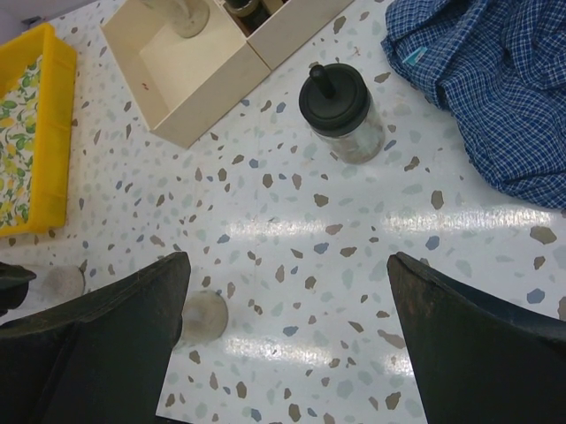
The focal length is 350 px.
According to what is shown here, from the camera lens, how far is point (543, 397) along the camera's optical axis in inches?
2.39

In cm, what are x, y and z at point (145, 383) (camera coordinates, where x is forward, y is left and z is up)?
(10.6, 4.4, -5.1)

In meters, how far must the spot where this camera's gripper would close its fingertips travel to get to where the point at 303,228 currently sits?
0.27

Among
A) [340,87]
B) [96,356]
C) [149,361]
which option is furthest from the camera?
[340,87]

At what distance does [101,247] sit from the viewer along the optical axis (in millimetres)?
550

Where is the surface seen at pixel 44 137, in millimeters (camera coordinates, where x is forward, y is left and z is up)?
(569, 406, 133)

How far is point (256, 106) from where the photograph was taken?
0.47 metres

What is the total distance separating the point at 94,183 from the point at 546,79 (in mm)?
627

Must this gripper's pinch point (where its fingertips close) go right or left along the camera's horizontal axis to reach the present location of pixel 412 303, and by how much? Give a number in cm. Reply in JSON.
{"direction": "right", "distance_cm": 4.4}

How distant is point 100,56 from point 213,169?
0.36m

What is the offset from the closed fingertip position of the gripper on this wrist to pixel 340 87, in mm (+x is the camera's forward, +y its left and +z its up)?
(157, -46, 132)

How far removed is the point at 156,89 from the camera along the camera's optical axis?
542 mm

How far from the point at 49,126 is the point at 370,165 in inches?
21.24

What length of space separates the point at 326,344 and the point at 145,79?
1.529ft

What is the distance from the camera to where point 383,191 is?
388mm

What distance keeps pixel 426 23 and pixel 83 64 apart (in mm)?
610

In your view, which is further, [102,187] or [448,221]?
[102,187]

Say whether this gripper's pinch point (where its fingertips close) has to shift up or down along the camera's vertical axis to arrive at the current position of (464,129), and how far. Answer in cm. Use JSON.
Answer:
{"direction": "up", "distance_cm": 10.0}

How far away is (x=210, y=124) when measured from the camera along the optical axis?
49.3 centimetres

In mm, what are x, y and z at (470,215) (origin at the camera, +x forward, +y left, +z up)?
(350, -182, 1)

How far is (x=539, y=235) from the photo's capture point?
32.3cm

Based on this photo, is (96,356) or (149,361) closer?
(96,356)

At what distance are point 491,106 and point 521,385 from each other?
33.3 cm

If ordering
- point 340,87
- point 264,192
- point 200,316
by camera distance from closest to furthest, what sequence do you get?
point 340,87
point 200,316
point 264,192

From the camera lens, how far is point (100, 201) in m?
0.57

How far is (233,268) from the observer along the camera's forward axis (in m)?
0.45

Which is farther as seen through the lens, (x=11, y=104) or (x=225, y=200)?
(x=11, y=104)
